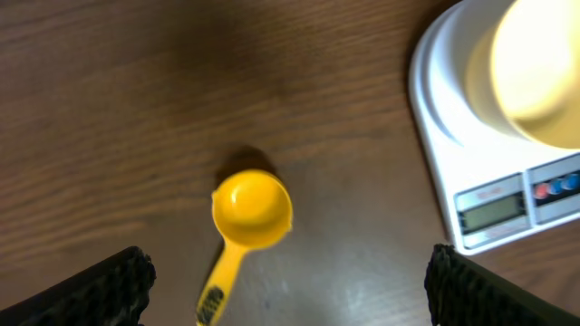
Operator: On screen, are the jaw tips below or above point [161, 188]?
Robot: below
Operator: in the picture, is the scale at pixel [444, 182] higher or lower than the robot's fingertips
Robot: higher
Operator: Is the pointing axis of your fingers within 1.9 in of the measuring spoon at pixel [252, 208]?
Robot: no
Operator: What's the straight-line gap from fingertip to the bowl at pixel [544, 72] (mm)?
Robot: 276
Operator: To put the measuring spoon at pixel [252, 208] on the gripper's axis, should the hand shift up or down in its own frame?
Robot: down
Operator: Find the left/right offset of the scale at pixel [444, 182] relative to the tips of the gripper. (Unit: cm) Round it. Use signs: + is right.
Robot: 14
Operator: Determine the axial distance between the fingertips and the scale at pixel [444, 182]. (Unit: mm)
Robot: 155
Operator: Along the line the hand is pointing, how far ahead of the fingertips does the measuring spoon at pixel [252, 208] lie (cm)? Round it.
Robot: 15
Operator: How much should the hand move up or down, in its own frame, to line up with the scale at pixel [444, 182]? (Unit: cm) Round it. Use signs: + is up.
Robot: -6
